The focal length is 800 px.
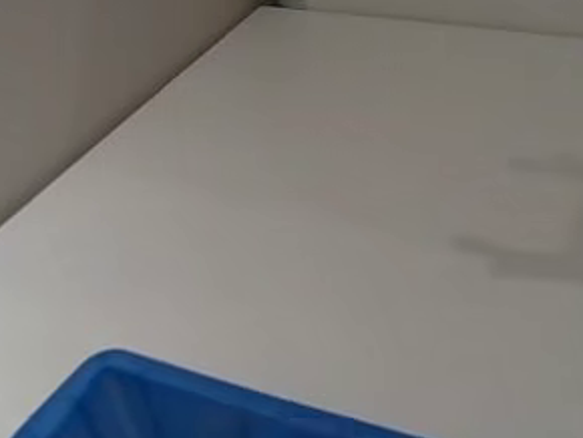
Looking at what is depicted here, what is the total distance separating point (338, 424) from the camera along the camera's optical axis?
29.7 centimetres

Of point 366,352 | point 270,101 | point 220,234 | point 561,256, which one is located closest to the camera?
point 366,352

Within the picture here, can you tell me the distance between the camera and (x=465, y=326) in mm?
425

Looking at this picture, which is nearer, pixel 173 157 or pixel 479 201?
pixel 479 201

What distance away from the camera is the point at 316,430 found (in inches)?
11.72

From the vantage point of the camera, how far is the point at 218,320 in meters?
0.46

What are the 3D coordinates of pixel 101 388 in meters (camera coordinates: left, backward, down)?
(0.081, -0.338, 0.073)

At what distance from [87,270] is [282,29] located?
1.148ft

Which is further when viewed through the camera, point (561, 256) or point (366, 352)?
point (561, 256)

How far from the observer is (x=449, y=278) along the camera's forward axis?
45.7cm

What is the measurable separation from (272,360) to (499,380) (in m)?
0.12

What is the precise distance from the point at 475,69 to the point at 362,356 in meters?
0.32

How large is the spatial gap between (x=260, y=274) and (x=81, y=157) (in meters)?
0.23

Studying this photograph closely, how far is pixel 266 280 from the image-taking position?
477mm

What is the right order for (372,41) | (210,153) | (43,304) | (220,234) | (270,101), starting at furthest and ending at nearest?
(372,41)
(270,101)
(210,153)
(220,234)
(43,304)

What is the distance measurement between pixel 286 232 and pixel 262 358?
0.357 ft

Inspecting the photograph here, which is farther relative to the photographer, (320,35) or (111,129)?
(320,35)

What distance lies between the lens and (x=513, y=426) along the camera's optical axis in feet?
1.22

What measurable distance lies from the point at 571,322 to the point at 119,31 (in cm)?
41.8

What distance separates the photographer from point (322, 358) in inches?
16.60

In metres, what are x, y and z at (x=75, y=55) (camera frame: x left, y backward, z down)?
(0.164, -0.606, -0.124)

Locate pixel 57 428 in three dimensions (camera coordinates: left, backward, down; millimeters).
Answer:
(94, -316, 85)

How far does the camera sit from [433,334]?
0.42 metres
